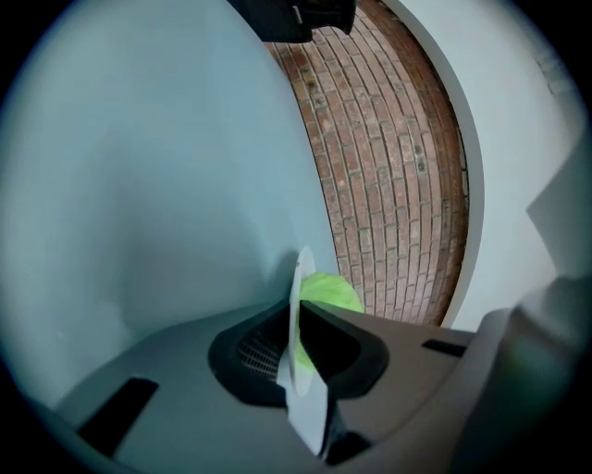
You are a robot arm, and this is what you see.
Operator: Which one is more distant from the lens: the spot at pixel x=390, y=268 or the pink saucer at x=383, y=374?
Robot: pink saucer not visible
Operator: What is the distance between the spot at pixel x=320, y=112 and the spot at pixel x=266, y=112, measured point to point? No need to be exact.
Robot: 17 inches
Operator: Give a pixel on a wall, and its distance along the optical axis in inches.
Robot: x=388, y=167, 18 inches
Operator: If you measured straight from the spot at pixel x=413, y=191 to the spot at pixel x=409, y=294 with a ruler, what would you get? No need to be exact.
Robot: 21 inches
